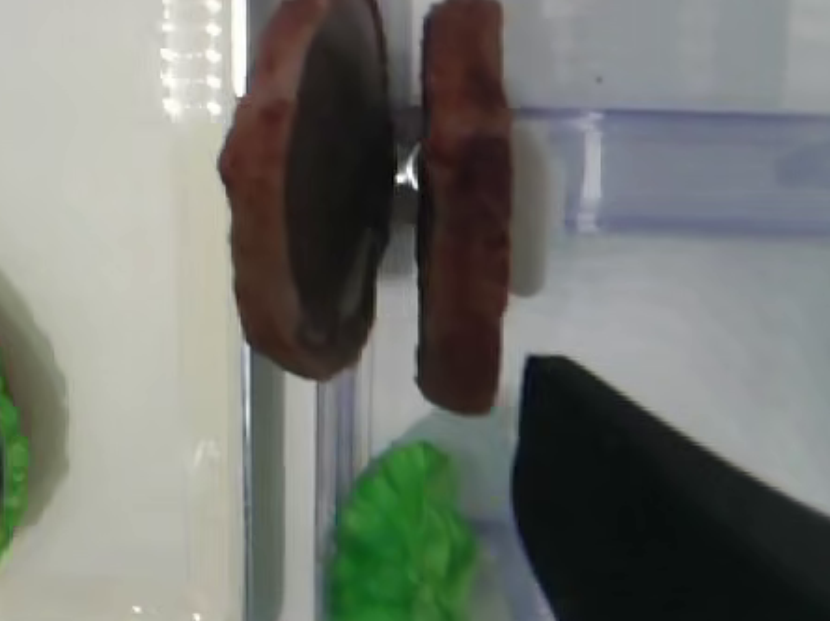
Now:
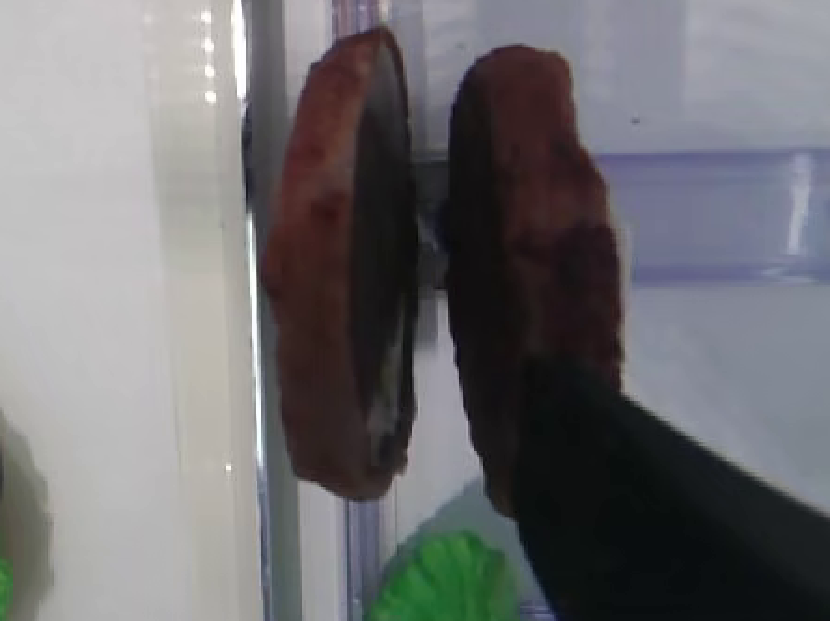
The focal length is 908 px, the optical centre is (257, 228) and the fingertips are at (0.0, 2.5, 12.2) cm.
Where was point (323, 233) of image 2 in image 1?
[268, 133]
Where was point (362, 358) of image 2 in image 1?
[298, 243]
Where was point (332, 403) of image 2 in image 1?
[271, 277]
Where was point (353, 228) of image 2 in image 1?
[294, 130]
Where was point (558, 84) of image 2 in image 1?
[488, 23]
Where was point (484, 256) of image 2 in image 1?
[422, 175]
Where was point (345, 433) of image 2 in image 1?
[281, 304]
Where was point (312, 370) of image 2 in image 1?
[255, 247]
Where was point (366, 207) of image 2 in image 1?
[317, 122]
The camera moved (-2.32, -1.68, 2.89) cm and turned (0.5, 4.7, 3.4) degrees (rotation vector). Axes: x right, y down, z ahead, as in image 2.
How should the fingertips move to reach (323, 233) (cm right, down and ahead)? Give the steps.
In image 1: (268, 133)
Lens distortion: small
Without the rotation = (268, 133) rotated by (-0.5, -4.7, -3.4) degrees = (188, 142)
Shift in x = 188 - 323 = -135 px
Pixels from centre = 188 - 257 = -69 px
Depth = (focal length × move right - pixels from centre × move ahead) / shift = (908 × (-2.32) - (-69) × 2.89) / (-135) = (-2106.56 - (-199.41)) / (-135) = -1907.15 / (-135) = 14.1 cm
Right of the camera = (x - centre x) × depth / focal length = (323 - 257) × 14.1 / 908 = 1.0 cm
Down from the camera = (y - centre y) × depth / focal length = (233 - 228) × 14.1 / 908 = 0.1 cm
Offset = (right, down, depth) - fingertips = (1.0, 0.1, 14.1) - (0.0, 2.5, 12.2) = (1.0, -2.4, 1.9) cm
If I closed now, would that point be between the fingertips? no
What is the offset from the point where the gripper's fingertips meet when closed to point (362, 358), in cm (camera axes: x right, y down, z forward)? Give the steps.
In image 1: (298, 243)
Lens distortion: small
Without the rotation = (298, 243) rotated by (-0.5, -4.7, -3.4) degrees = (225, 251)
Shift in x = 225 - 362 = -137 px
Pixels from centre = 225 - 257 = -32 px
Depth = (focal length × move right - pixels from centre × move ahead) / shift = (908 × (-2.32) - (-32) × 2.89) / (-137) = (-2106.56 - (-92.48)) / (-137) = -2014.08 / (-137) = 14.7 cm
Right of the camera = (x - centre x) × depth / focal length = (362 - 257) × 14.7 / 908 = 1.7 cm
Down from the camera = (y - centre y) × depth / focal length = (358 - 228) × 14.7 / 908 = 2.1 cm
Offset = (right, down, depth) - fingertips = (1.7, 2.1, 14.7) - (0.0, 2.5, 12.2) = (1.7, -0.4, 2.5) cm
If I closed now, would that point be between the fingertips? no
